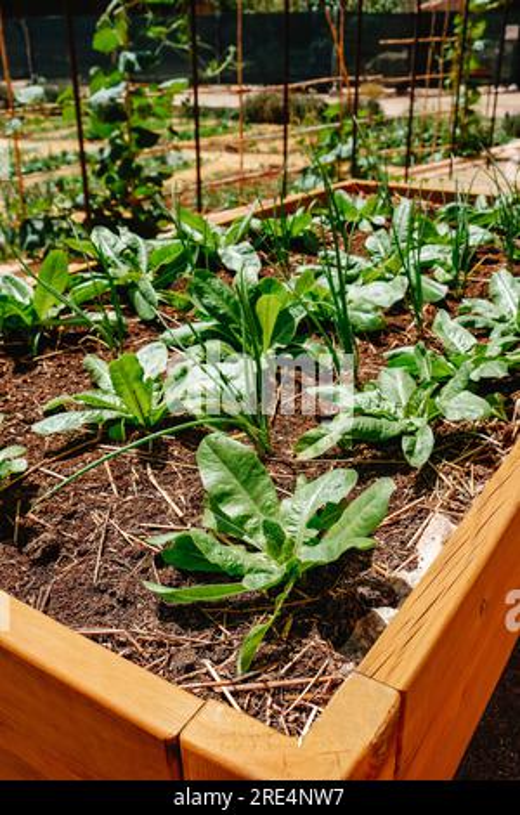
The distance from the camera to the wooden corner joint @ (288, 758) comes out to 851 mm.
The wooden corner joint @ (288, 758) and the leafy plant @ (266, 531) sit about 265 mm from each other.
Looking through the camera, the leafy plant @ (266, 531) is about 1081 mm away.
The z-distance from the camera to point (302, 524) is 1104 mm.
From the lens, point (396, 697) is about 900 mm away.
